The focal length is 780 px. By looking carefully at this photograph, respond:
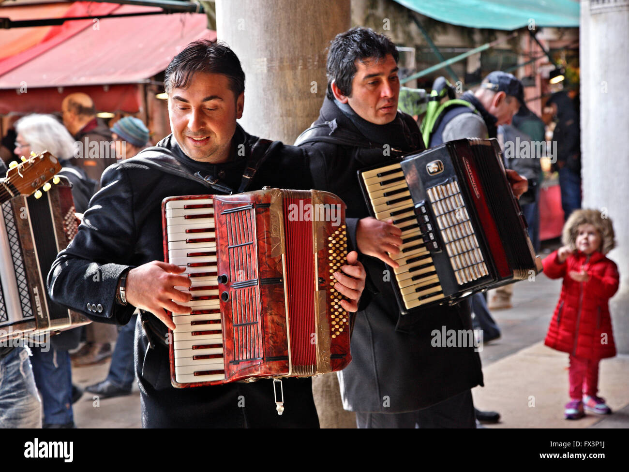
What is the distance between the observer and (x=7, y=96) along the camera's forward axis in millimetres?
7863

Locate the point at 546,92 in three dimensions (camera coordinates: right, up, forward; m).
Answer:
(3.90, 2.42, 13.10)

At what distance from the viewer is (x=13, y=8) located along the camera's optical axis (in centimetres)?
944

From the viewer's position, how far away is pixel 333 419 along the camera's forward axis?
11.2 feet

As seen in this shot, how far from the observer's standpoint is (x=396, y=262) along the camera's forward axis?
2723mm

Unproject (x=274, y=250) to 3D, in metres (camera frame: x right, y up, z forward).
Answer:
(-0.11, -0.04, 2.09)

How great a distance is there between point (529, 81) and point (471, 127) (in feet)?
23.4

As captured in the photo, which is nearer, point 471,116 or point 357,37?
point 357,37

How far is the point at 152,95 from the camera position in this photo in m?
7.59

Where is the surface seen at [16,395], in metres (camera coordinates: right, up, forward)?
(-1.18, -0.64, 3.09)

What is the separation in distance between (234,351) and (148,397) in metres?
0.31

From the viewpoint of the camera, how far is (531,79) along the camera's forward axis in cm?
1130

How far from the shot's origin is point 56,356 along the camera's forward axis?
15.1 ft

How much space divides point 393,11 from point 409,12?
0.25m

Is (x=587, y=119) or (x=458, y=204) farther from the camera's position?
(x=587, y=119)

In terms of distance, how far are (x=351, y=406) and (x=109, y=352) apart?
387cm

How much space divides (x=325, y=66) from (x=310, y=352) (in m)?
1.68

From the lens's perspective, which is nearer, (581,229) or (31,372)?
(31,372)

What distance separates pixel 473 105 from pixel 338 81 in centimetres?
213

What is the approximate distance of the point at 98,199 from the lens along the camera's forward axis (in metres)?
2.17

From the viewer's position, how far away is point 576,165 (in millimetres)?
9320
